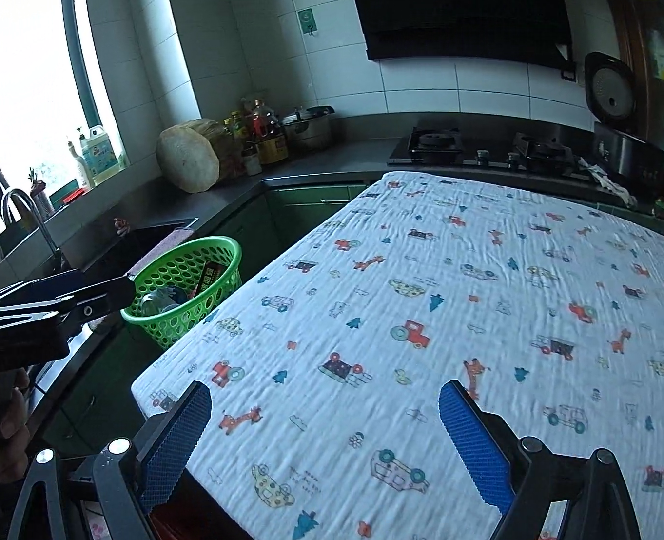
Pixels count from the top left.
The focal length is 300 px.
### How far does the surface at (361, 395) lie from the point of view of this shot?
I'd estimate 27.1 cm.

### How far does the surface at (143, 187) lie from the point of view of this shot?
I'd estimate 105.6 cm.

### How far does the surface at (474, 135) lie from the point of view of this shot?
I'd estimate 113.3 cm.

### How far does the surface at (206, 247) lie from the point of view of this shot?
I'd estimate 63.2 cm.

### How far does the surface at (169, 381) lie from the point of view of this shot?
I'd estimate 32.0 cm.

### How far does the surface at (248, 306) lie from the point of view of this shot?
I'd estimate 41.7 cm.

